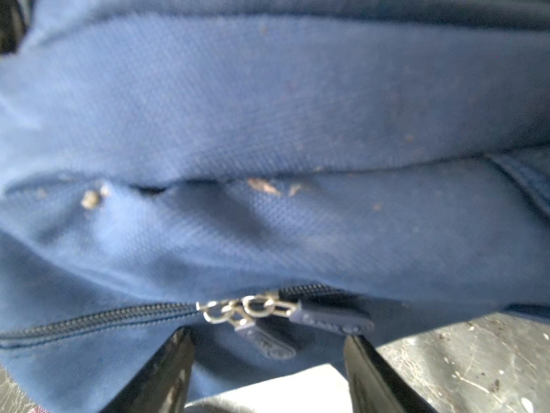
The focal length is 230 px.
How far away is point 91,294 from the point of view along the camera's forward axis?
0.239 ft

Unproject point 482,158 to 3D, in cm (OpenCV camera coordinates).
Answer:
(5.2, -1.1, 6.0)

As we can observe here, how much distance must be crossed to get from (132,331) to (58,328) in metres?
0.02

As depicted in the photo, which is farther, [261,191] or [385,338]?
[385,338]

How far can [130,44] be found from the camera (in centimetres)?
4.1

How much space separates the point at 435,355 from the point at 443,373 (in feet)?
0.04

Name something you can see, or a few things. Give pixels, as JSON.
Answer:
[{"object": "zip pulls", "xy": [333, 318]}]

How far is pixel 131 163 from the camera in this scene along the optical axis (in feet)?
0.15

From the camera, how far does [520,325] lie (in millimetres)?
193

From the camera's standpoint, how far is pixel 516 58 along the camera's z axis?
5.2cm

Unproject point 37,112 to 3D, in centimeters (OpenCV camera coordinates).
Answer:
(-4.6, -1.7, 4.4)

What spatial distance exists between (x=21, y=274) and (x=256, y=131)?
78 mm

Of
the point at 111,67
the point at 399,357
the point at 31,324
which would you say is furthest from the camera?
the point at 399,357

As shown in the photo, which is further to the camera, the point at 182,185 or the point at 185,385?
the point at 185,385

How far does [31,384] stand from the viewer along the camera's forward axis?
0.08m

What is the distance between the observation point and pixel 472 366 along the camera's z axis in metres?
0.20

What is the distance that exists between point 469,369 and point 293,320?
21.0 cm

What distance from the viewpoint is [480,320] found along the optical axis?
0.20m
